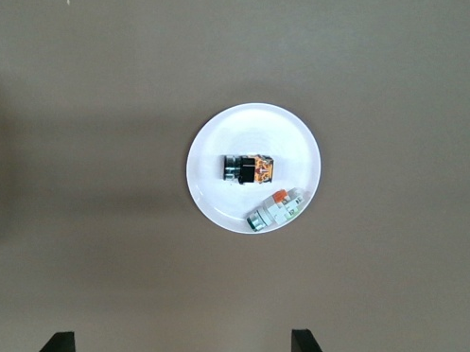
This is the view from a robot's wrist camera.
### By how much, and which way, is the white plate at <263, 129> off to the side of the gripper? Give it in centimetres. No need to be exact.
About 9 cm to the right.

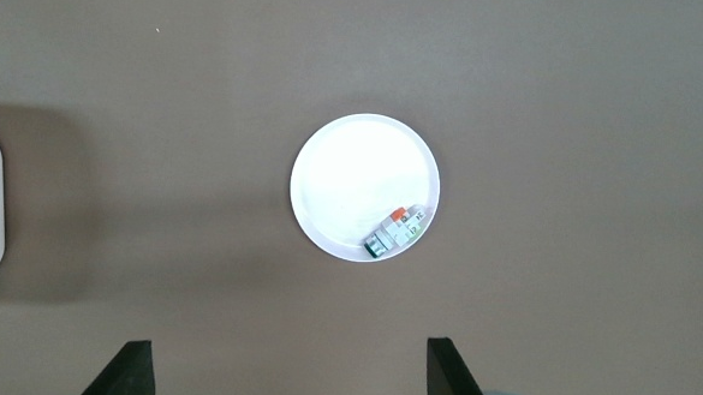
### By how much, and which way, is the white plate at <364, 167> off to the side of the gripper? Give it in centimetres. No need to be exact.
About 7 cm to the right.

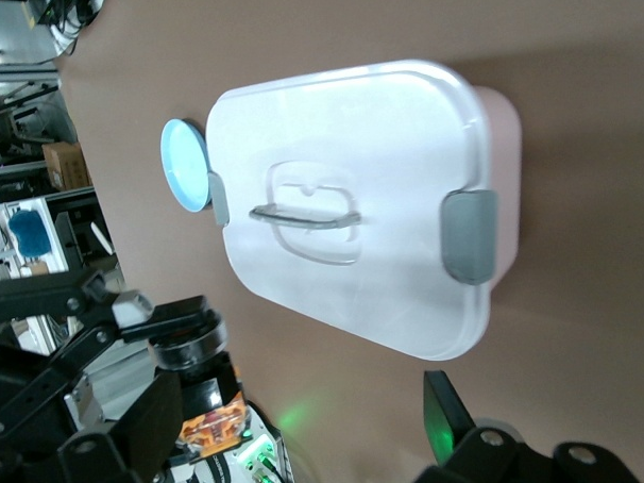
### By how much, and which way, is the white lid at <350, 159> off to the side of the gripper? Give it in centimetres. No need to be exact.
About 3 cm to the right.

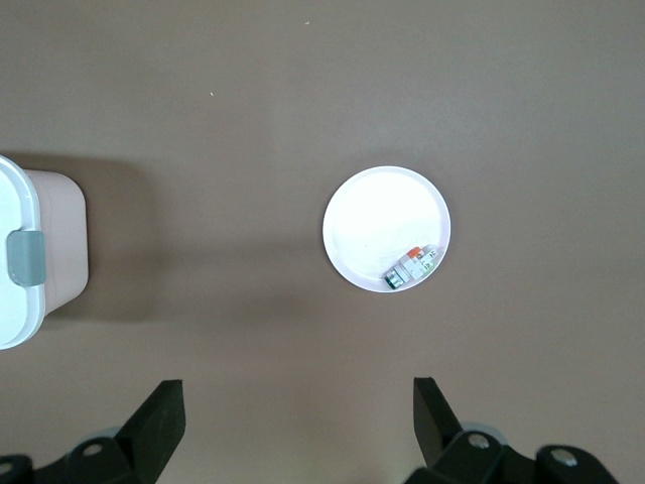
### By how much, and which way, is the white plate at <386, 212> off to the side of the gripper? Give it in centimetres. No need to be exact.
About 11 cm to the right.

